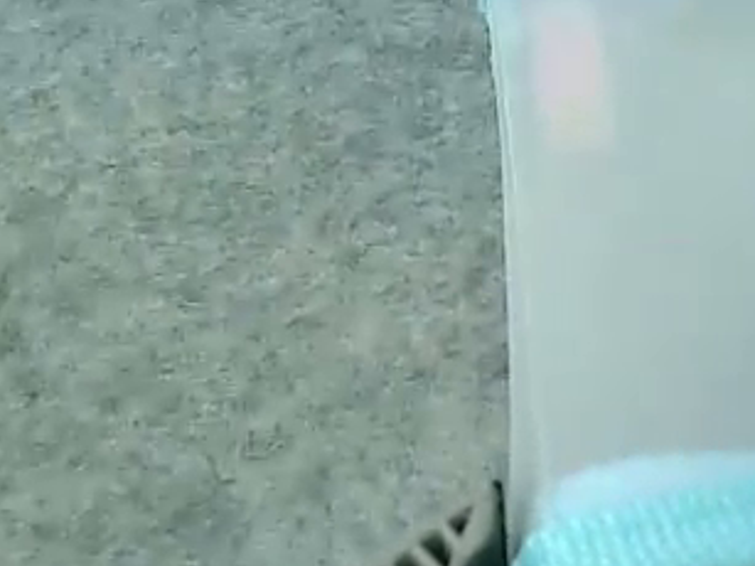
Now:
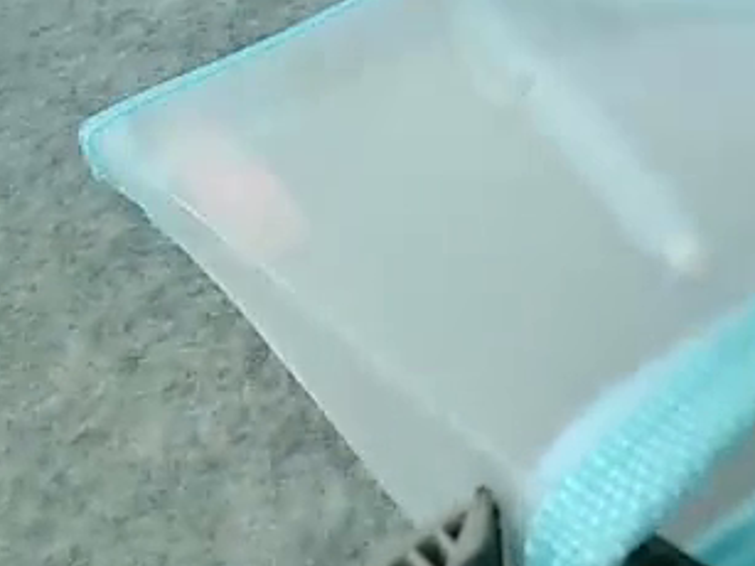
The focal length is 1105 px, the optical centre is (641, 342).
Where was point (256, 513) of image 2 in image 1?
[457, 429]
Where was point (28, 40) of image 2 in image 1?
out of view
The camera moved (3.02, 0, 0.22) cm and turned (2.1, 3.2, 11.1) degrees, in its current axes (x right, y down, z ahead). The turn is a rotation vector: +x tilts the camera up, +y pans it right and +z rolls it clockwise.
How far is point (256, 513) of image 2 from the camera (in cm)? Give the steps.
Same point in image 1: (457, 429)
Lens distortion: small
Without the rotation = (457, 429) rotated by (-2.1, -3.2, -11.1) degrees = (417, 511)
Disparity in x = 417 − 256 = 161 px
Pixels from centre = 417 − 641 = -224 px
Depth = (focal length × move right − pixels from centre × move ahead) ÷ disparity = (1105 × 3.02 − (-224) × 0.22) ÷ 161 = (3337.1 − (-49.28)) ÷ 161 = 3386.38 ÷ 161 = 21.0 cm
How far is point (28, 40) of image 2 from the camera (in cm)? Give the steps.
Same point in image 1: out of view, so can't triangulate
Estimated depth ≈ 28.3 cm
